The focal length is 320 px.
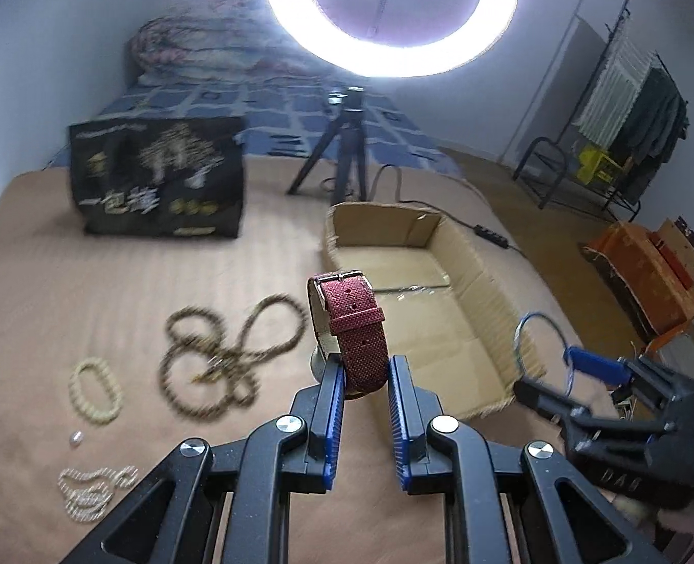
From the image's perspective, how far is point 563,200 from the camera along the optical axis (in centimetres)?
186.5

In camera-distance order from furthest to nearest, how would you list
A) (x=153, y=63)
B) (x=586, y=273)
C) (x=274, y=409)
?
(x=586, y=273) > (x=153, y=63) > (x=274, y=409)

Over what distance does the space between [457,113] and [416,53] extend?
5.650ft

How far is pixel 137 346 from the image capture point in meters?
0.25

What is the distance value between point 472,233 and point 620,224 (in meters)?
1.40

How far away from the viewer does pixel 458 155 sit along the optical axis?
1817 mm

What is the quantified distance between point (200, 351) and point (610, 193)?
2731mm

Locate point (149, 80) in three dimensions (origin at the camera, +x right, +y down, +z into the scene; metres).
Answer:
(-0.674, -0.671, 0.737)

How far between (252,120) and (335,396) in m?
0.75

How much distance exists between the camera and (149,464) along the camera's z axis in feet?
0.60

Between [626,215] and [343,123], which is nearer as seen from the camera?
[343,123]

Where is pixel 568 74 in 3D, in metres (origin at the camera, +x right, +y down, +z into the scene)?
(1.532, -1.477, 1.442)

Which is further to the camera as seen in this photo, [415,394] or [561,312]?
[561,312]

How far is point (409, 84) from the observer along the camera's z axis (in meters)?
1.48

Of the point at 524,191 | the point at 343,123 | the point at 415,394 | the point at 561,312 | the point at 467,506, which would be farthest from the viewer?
the point at 524,191

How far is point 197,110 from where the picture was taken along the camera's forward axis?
2.148 ft

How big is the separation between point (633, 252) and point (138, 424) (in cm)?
188.6

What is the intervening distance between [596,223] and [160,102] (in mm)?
2802

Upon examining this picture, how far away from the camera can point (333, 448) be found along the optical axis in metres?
0.08

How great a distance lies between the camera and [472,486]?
0.178ft

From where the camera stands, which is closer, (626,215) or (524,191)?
(524,191)

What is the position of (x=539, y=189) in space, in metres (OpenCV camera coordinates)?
(1.310, -0.640, 1.803)

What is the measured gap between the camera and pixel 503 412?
29.3 cm
